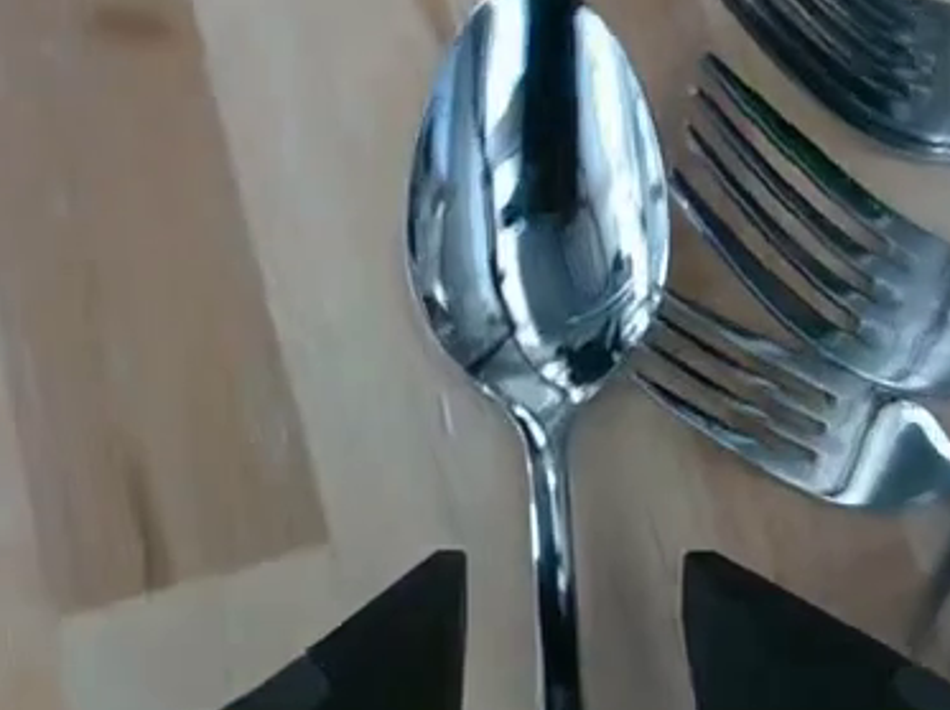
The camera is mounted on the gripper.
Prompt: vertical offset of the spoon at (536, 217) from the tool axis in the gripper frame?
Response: 0.046 m up.

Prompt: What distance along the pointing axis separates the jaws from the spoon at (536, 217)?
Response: 0.019 m.

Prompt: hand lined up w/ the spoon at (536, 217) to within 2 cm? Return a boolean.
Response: False

